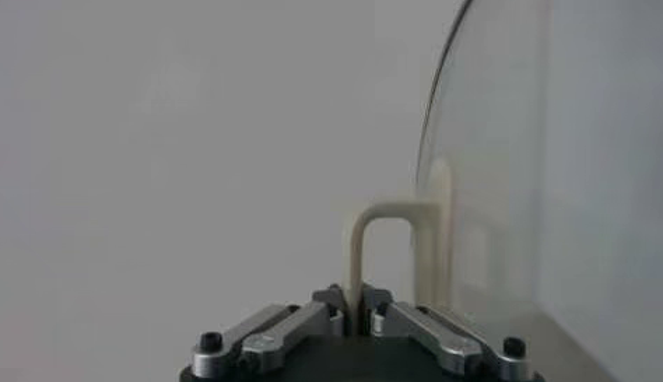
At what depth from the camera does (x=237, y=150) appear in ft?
1.657

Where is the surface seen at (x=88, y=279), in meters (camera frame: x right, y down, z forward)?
(-0.282, 0.102, 0.534)

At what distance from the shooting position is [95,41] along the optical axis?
0.515 m

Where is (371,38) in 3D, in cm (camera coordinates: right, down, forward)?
(4.2, -16.0, 48.4)

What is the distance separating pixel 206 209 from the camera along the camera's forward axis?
20.20 inches

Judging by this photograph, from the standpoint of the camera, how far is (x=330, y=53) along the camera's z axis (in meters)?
0.489

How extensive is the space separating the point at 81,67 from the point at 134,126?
0.092 metres

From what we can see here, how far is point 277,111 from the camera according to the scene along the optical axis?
1.633 ft

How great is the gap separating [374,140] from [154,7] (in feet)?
0.932

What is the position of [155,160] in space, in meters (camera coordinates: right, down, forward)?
(-0.197, -0.034, 0.516)

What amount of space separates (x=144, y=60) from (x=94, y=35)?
0.220ft

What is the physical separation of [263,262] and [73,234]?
0.227m

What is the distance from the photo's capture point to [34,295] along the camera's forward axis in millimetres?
542

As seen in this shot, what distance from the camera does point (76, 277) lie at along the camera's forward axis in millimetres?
535

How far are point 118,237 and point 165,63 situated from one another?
20.4 centimetres

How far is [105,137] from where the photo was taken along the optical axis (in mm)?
521

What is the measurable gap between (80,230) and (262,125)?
0.810ft

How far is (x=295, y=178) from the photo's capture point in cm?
50.0
